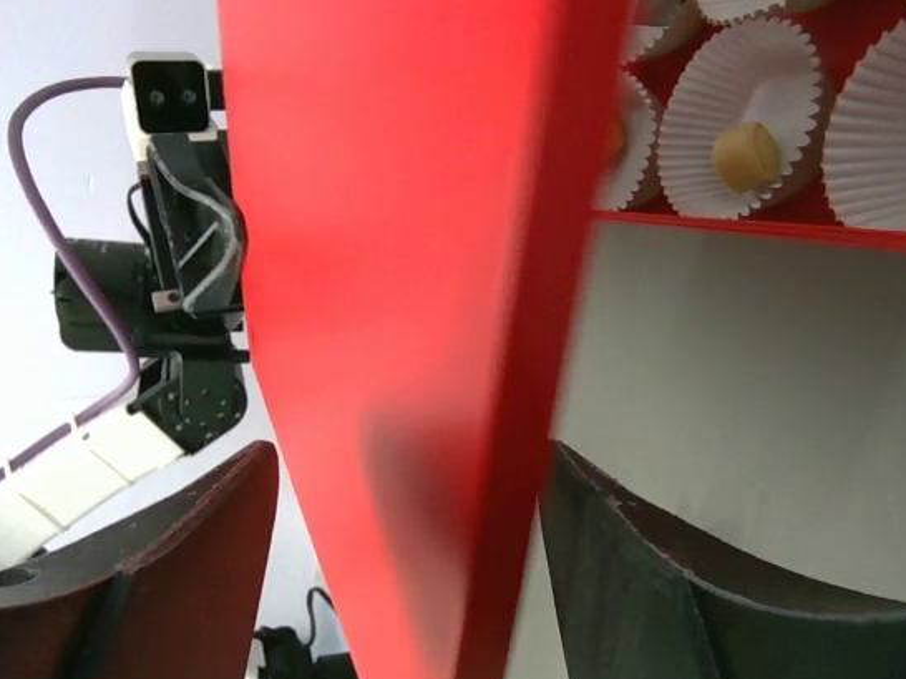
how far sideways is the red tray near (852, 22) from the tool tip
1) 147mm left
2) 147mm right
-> 2)
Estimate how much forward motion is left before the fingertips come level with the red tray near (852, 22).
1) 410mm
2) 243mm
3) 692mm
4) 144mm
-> 4)
